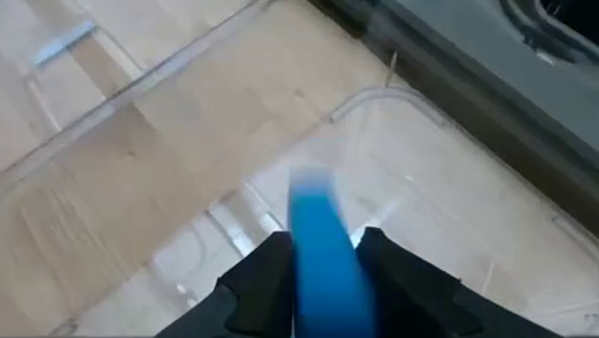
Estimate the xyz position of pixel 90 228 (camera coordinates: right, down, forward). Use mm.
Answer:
(-96, 27, 195)

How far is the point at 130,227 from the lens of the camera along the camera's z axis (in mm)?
196

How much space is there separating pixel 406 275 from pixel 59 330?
16.2 cm

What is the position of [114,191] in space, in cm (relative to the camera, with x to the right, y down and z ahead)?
(-8.8, 1.1, 20.3)

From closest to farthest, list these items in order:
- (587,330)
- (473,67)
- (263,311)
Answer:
(263,311)
(587,330)
(473,67)

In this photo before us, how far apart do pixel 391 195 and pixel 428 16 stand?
0.326ft

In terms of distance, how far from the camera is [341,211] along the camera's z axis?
0.646 ft

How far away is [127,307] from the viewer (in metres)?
0.180

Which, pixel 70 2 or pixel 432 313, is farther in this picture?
pixel 70 2

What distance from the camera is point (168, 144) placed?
0.213m

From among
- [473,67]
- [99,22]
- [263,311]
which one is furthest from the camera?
[99,22]

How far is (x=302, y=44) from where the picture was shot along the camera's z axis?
9.37 inches

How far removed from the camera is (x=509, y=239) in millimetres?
192

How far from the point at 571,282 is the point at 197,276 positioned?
15.8cm

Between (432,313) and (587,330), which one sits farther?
(587,330)

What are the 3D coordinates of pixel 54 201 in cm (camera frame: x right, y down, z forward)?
(-11.6, 1.6, 20.1)

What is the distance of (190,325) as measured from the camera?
0.196 ft

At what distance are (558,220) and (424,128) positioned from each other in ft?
0.235

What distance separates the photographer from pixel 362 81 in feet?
0.747

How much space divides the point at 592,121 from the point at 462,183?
0.212 ft

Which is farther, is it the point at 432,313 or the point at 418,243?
the point at 418,243

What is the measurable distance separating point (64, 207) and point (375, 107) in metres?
0.157

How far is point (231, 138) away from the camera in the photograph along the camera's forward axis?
0.703ft
